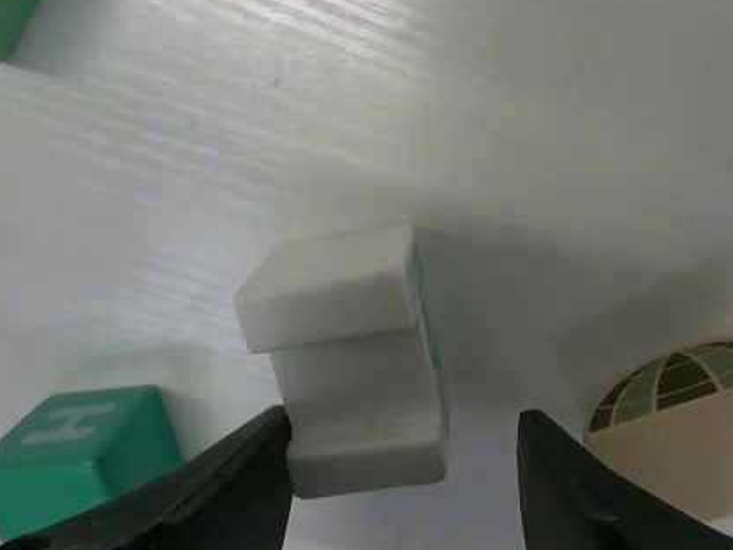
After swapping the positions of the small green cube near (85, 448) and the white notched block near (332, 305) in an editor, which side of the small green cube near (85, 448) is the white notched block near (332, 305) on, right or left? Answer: Left
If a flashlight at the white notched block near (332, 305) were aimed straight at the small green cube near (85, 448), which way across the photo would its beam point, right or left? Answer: Left
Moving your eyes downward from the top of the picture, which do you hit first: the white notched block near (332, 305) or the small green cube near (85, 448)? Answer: The white notched block
